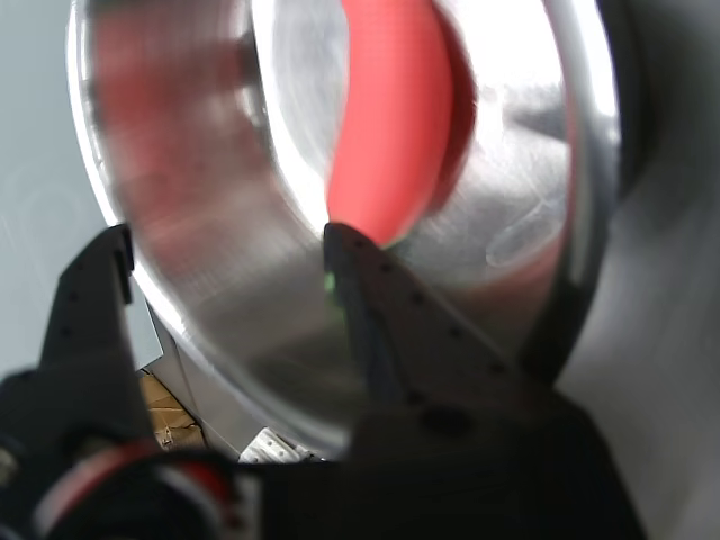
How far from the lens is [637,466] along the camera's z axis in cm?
18.2

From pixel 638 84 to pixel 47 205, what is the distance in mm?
429

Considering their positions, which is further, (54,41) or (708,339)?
(54,41)

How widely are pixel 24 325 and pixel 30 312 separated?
1.7cm

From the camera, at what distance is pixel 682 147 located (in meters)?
0.121

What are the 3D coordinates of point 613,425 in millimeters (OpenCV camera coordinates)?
(121, 70, 185)

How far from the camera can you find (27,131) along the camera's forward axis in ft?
1.036

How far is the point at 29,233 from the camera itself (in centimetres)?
35.2

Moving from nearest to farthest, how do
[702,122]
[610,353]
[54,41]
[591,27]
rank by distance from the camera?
[591,27], [702,122], [610,353], [54,41]

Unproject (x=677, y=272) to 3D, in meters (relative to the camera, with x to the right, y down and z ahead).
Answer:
(0.119, 0.000, 0.141)

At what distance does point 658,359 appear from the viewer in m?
0.158

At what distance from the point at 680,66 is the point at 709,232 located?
0.058 m

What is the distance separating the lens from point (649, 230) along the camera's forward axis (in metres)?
0.143

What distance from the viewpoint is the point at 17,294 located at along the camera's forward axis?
1.185 feet

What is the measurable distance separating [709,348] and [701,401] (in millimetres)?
27

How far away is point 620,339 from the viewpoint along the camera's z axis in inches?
6.61

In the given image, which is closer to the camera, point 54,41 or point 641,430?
point 641,430

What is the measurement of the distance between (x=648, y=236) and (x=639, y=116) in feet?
0.143

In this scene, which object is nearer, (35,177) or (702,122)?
(702,122)

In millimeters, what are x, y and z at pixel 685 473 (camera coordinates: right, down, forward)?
(160, 95, 163)

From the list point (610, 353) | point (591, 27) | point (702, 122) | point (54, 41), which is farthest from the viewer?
point (54, 41)

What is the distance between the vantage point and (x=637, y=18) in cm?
10.9
